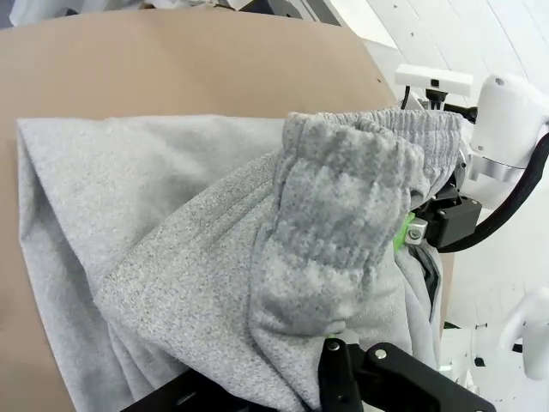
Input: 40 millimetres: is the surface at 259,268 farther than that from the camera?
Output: yep
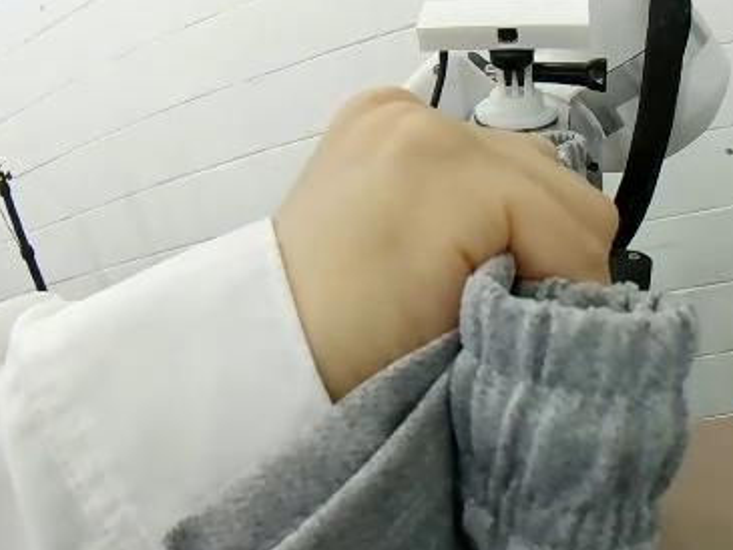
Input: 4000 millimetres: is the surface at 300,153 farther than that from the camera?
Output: nope
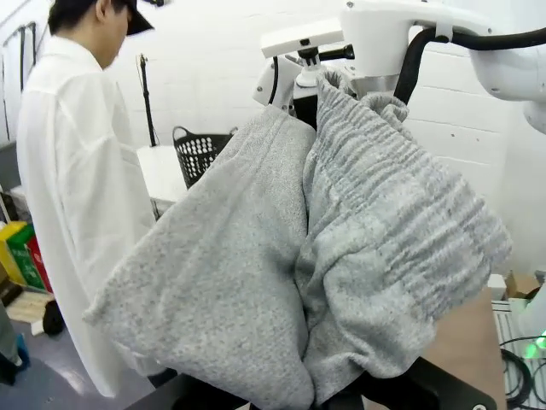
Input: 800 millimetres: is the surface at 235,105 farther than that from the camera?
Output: yep
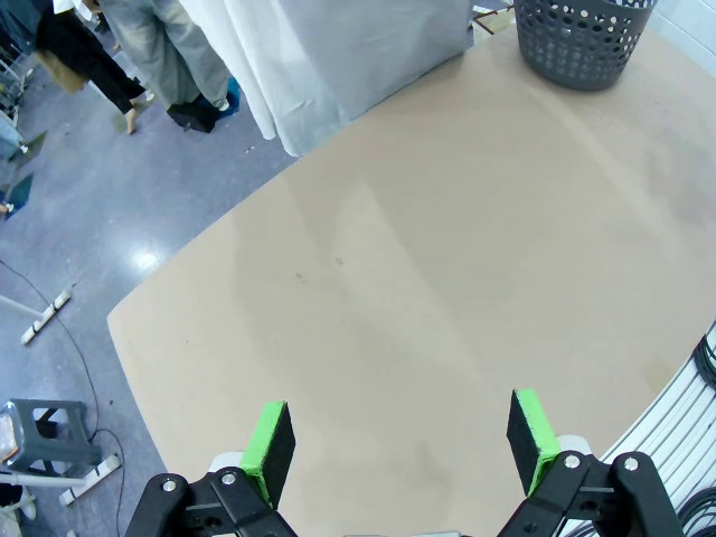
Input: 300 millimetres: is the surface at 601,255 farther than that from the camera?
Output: yep
